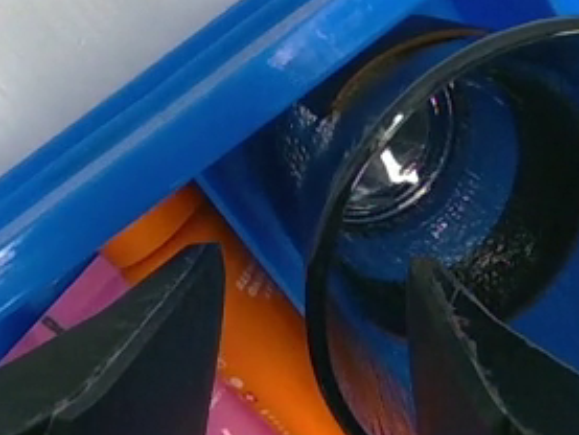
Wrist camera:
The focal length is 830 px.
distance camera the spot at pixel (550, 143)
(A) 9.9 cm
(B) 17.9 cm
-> B
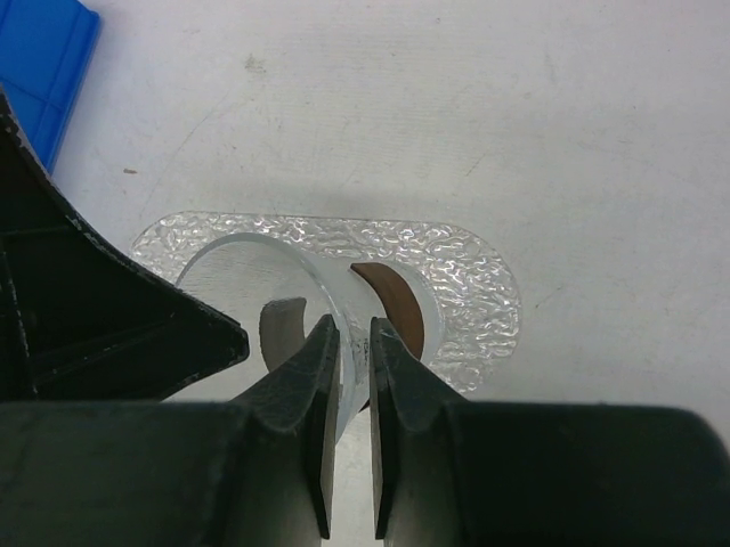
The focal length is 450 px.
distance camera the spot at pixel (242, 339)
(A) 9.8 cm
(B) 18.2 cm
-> B
